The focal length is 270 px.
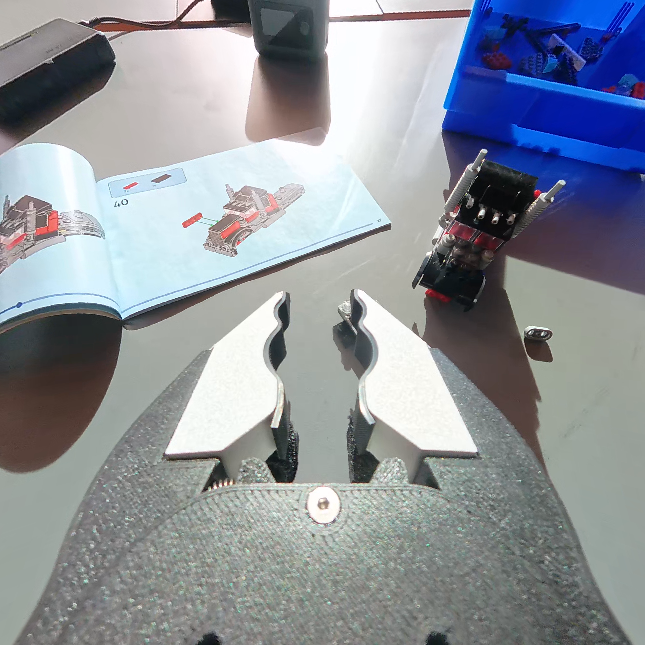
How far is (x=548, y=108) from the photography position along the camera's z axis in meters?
0.204

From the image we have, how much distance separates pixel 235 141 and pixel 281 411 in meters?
0.257

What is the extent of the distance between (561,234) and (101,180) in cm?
36.1

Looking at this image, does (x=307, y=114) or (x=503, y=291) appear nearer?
(x=503, y=291)

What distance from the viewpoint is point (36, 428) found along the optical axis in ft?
0.472

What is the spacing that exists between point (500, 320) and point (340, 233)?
0.411 ft

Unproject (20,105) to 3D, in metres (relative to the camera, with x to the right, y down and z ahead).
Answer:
(-0.261, -0.187, 0.233)

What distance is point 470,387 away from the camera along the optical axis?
0.079 metres

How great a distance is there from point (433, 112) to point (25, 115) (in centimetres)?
37.4

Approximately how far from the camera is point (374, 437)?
71 millimetres

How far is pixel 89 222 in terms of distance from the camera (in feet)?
0.560

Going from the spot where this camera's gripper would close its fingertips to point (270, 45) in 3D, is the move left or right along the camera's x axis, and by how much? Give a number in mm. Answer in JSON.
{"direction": "left", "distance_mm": 54}

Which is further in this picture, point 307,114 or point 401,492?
point 307,114

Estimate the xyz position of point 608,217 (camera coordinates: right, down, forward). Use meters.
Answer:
(0.232, -0.085, 0.219)

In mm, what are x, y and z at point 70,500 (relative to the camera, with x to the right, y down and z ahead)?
(-123, 87, 132)

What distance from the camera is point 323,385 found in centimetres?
15.9

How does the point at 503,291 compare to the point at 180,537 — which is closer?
the point at 180,537

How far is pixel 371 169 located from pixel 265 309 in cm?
18.3

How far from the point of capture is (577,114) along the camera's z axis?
202 millimetres

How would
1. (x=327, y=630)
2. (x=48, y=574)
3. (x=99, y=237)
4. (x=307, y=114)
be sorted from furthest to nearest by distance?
(x=307, y=114), (x=99, y=237), (x=48, y=574), (x=327, y=630)

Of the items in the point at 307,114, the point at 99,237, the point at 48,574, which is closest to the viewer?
the point at 48,574

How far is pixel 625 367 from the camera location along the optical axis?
16.9cm

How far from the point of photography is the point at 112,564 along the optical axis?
0.043 m

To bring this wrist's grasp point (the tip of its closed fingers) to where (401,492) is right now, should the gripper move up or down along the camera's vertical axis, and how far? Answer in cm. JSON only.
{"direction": "down", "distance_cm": 4.9}

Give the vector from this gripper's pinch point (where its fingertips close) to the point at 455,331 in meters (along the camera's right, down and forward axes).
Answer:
(0.086, 0.022, 0.023)

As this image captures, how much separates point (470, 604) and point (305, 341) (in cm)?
13.7

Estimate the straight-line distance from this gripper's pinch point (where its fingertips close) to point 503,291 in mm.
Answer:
131
